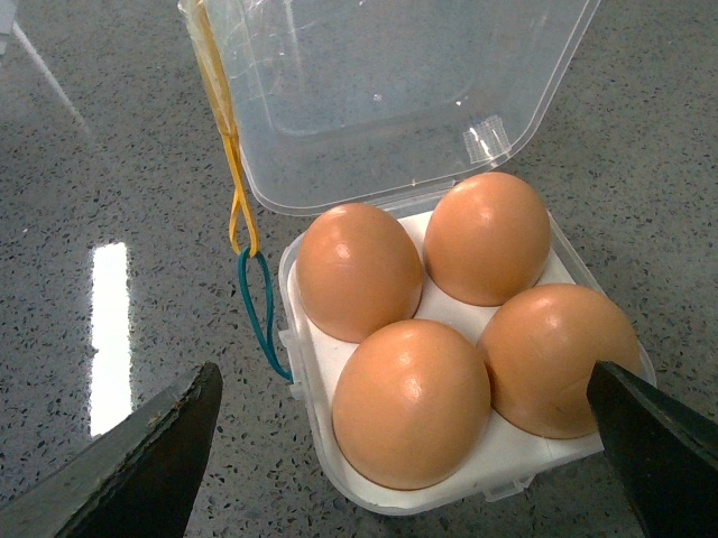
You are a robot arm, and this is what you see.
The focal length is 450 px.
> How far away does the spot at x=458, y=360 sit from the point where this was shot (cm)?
The depth is 11.1 cm.
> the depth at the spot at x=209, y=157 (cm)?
Roughly 24.5 cm from the viewpoint.
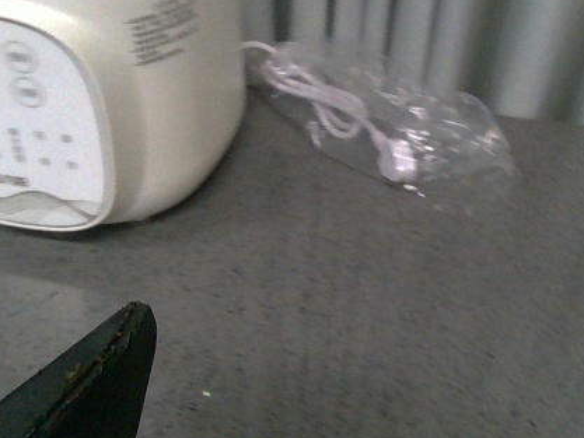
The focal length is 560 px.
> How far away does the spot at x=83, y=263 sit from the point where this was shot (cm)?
The depth is 35.9 cm.
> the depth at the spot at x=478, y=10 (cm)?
Roughly 49.5 cm from the viewpoint.
